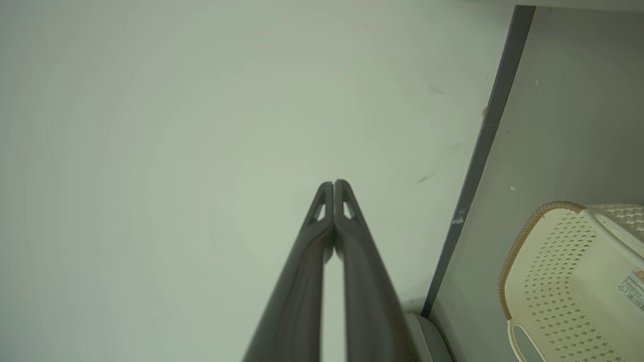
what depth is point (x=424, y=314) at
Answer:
Around 120.8 cm.
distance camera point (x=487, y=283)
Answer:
It's 72.2 cm away.
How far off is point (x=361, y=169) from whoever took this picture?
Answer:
Roughly 63.6 cm from the viewpoint.
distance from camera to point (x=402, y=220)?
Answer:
77.9 cm.
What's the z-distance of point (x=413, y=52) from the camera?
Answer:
Around 47.2 cm.
